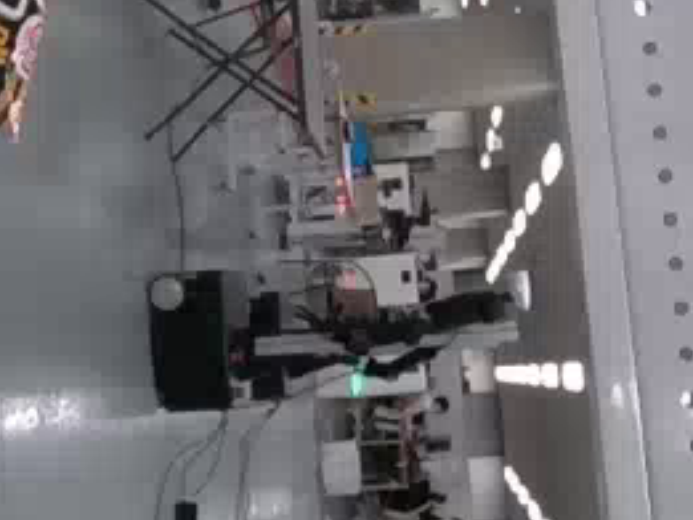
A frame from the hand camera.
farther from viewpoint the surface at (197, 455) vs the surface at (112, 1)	the surface at (197, 455)
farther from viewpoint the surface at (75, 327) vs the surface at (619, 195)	the surface at (75, 327)
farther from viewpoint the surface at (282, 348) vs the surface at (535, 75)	the surface at (535, 75)
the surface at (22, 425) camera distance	2.89 m
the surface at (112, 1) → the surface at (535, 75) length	2.61 m
